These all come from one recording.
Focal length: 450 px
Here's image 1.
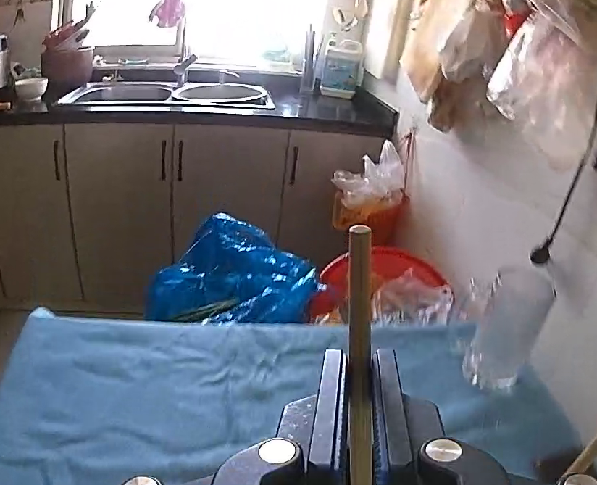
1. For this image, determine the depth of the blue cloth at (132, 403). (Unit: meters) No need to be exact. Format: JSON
{"value_m": 0.5}
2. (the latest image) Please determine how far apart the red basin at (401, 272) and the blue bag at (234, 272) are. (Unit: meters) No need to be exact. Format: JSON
{"value_m": 0.4}
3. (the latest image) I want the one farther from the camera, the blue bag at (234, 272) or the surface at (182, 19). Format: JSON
{"value": "surface at (182, 19)"}
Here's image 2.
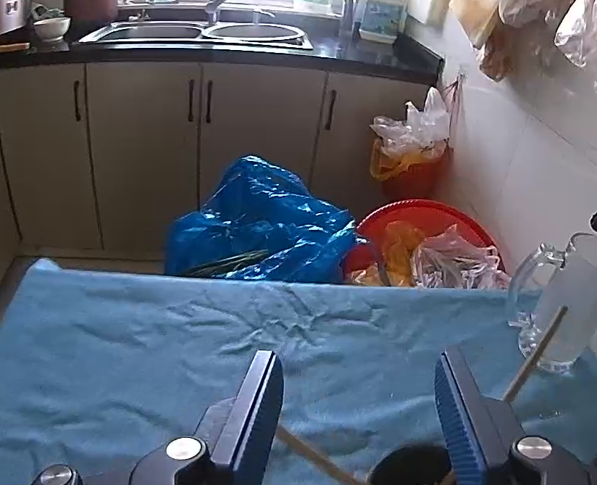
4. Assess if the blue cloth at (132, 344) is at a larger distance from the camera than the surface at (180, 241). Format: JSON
{"value": false}
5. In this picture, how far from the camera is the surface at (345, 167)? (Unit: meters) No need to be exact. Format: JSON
{"value_m": 1.4}
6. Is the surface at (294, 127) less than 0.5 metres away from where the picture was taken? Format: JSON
{"value": false}
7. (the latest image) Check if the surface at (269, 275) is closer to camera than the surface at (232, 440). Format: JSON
{"value": false}
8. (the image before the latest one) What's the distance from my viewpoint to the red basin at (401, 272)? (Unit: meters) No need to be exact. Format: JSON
{"value_m": 1.0}
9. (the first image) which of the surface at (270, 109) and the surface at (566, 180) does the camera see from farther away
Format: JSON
{"value": "surface at (270, 109)"}
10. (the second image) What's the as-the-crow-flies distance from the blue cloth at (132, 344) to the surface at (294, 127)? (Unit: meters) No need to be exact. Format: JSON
{"value_m": 1.0}
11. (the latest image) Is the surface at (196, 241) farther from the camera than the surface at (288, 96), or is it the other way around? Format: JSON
{"value": "surface at (288, 96)"}
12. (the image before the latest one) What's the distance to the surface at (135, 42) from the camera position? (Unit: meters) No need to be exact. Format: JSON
{"value_m": 1.7}
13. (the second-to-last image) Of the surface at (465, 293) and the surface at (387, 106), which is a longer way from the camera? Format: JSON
{"value": "surface at (387, 106)"}
